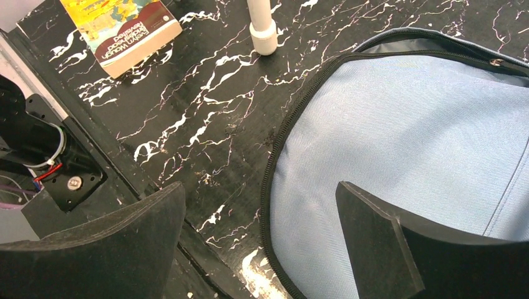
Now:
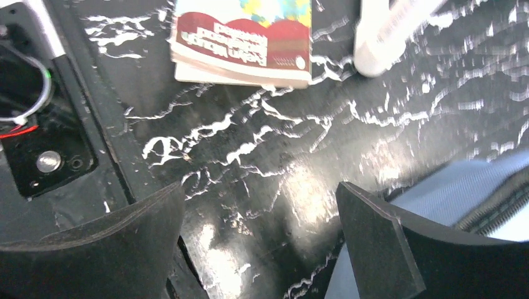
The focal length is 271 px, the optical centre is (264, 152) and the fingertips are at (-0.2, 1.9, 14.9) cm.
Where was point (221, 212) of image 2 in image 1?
[195, 177]
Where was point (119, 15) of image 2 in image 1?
[97, 78]
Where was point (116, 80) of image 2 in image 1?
[105, 119]
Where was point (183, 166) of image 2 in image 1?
[162, 157]
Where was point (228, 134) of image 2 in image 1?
[186, 126]
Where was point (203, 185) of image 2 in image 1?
[179, 164]
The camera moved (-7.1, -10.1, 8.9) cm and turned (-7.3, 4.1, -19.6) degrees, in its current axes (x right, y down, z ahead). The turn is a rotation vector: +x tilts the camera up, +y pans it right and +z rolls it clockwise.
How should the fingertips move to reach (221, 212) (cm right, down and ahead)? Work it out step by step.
In image 1: (195, 177)
Lens distortion: small
With the camera's turn undone = (195, 177) rotated by (7.3, -4.1, 19.6) degrees = (176, 115)
Shift in y = 115 - 212 = -97 px
Pixels from centre = 115 - 152 = -37 px
Depth = (focal length * move down - pixels from centre * move ahead) / shift = (271 * (-10.1) - (-37) * 8.9) / (-97) = (-2737.1 - (-329.3)) / (-97) = -2407.8 / (-97) = 24.8 cm
Right of the camera = (x - centre x) * depth / focal length = (221 - 264) * 24.8 / 271 = -3.9 cm
Down from the camera = (y - centre y) * depth / focal length = (212 - 152) * 24.8 / 271 = 5.5 cm
From the fingertips = (right, down, depth) - fingertips = (-3.9, 5.5, 24.8) - (-0.2, 1.9, 14.9) = (-3.7, 3.6, 9.9) cm
Between the fingers? no
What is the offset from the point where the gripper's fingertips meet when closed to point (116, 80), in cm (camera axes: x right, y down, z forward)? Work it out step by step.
In image 1: (105, 119)
Lens distortion: small
With the camera's turn undone = (105, 119) rotated by (7.3, -4.1, 19.6) degrees = (100, 22)
Shift in y = 22 - 80 = -58 px
Pixels from centre = 22 - 152 = -130 px
Depth = (focal length * move down - pixels from centre * move ahead) / shift = (271 * (-10.1) - (-130) * 8.9) / (-58) = (-2737.1 - (-1157)) / (-58) = -1580.1 / (-58) = 27.2 cm
Right of the camera ~ -15.0 cm
Down from the camera ~ -7.3 cm
From the fingertips = (right, down, depth) - fingertips = (-15.0, -7.3, 27.2) - (-0.2, 1.9, 14.9) = (-14.8, -9.2, 12.3) cm
Between the fingers? no
